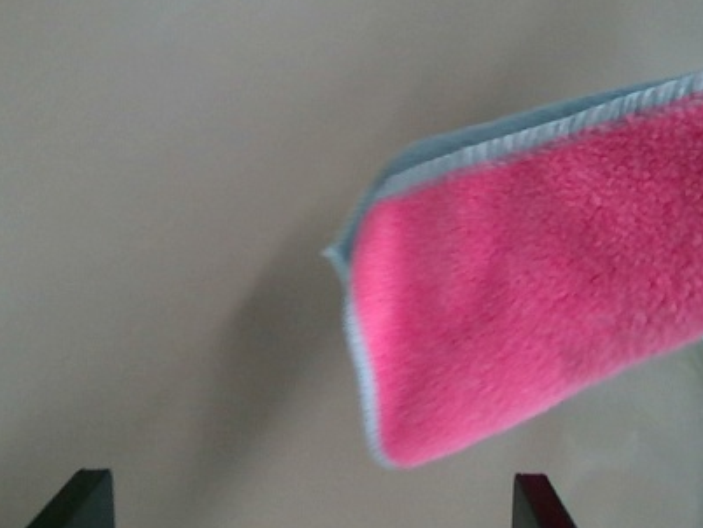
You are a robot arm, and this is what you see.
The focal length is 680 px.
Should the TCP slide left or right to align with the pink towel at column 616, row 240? right
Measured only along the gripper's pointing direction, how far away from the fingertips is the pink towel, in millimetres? 145
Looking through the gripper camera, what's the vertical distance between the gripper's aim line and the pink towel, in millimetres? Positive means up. +46
